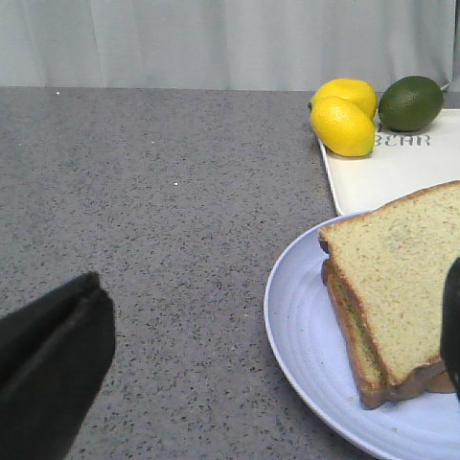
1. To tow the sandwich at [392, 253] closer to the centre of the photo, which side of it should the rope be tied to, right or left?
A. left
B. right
A. left
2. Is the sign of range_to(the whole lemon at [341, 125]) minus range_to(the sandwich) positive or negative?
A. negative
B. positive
B. positive
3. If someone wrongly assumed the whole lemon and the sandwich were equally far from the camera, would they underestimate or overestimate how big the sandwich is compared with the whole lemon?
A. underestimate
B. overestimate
B. overestimate
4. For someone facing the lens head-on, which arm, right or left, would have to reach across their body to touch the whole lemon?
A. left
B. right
B. right
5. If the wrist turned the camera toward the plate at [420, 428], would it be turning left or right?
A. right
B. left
A. right
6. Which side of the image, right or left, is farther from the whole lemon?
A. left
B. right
A. left
